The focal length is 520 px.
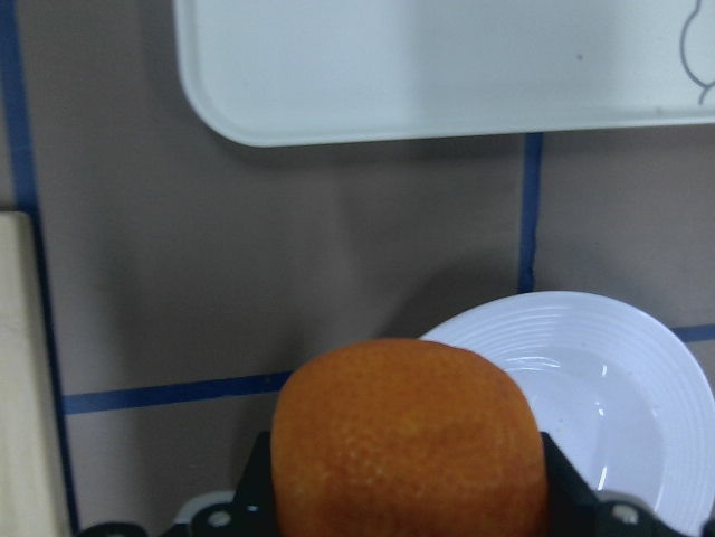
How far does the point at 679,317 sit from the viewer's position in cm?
30.4

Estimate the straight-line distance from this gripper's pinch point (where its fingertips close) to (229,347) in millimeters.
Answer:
125

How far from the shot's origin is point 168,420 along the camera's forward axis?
0.257 meters

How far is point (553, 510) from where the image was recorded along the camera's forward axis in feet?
0.423

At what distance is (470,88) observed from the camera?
255 millimetres

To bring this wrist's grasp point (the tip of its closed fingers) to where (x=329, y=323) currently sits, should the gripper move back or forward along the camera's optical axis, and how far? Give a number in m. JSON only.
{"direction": "forward", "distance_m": 0.104}

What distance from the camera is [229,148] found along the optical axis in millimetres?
240

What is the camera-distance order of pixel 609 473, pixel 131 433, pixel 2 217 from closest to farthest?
pixel 2 217 → pixel 131 433 → pixel 609 473

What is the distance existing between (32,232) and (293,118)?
0.419ft

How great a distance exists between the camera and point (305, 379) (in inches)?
5.57

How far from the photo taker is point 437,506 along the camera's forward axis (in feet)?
0.374

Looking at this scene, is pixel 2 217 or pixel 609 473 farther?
pixel 609 473

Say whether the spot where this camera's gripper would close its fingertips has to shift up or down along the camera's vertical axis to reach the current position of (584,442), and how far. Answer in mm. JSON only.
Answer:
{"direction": "down", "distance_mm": 42}

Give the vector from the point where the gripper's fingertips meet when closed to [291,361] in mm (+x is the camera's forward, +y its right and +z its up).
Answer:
(104, -48, 10)

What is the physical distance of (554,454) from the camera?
13.7cm

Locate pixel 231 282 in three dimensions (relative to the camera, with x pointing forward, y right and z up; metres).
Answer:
(0.252, -0.064, -0.007)

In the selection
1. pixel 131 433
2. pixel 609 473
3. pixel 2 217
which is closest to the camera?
pixel 2 217

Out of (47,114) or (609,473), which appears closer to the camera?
(47,114)

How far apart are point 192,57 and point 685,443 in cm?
32.5

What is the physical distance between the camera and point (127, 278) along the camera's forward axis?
0.242 m

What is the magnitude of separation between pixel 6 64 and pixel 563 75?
25.8 cm

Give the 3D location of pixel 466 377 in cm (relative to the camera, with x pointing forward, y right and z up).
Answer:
(13.5, 2.7, -2.9)

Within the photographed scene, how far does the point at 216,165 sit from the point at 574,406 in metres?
0.231

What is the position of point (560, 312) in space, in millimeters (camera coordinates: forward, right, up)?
(258, 99, -22)

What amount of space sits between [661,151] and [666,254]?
0.191ft

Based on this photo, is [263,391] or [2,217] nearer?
[2,217]

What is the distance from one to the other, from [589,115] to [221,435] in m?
0.252
